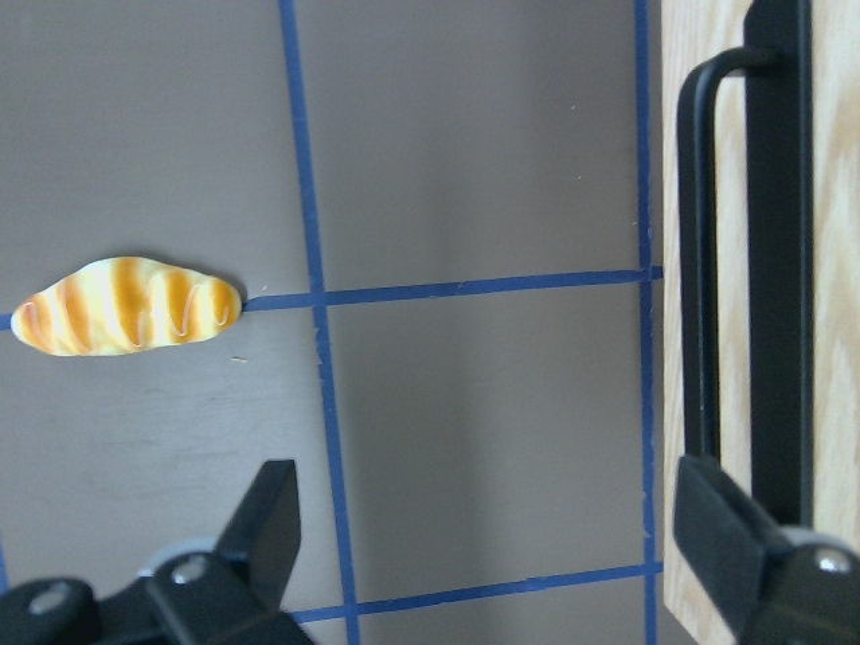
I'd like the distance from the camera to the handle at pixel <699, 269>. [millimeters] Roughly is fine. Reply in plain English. 219 millimeters, roughly.
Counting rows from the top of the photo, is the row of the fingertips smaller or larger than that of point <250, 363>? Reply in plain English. The row number is larger for the fingertips.
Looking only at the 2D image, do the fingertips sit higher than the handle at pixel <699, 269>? No.
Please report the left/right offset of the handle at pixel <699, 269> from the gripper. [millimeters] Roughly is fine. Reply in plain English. Just about 77 millimeters to the right.
